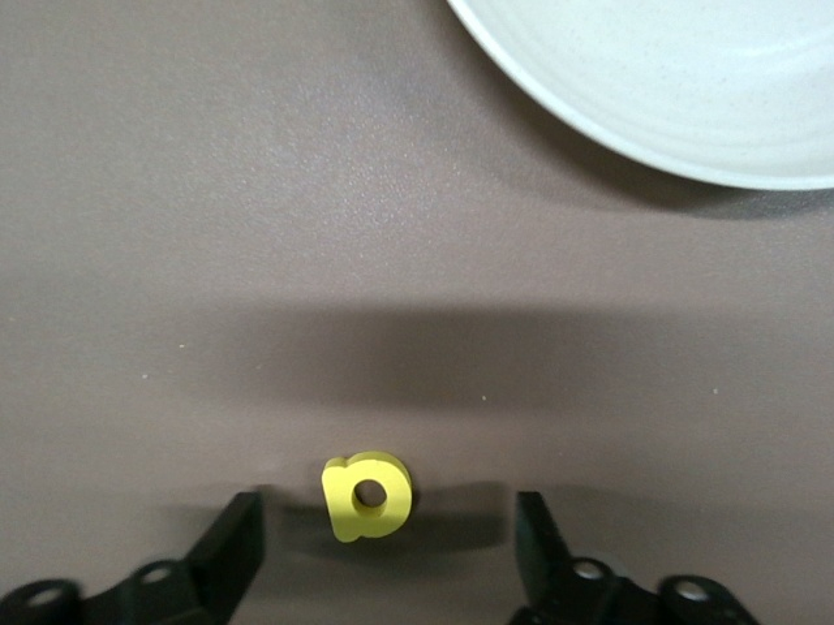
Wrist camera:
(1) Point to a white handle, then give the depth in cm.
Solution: I'd need a view that shows the white handle, and this one doesn't.
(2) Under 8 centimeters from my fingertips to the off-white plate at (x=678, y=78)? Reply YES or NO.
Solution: NO
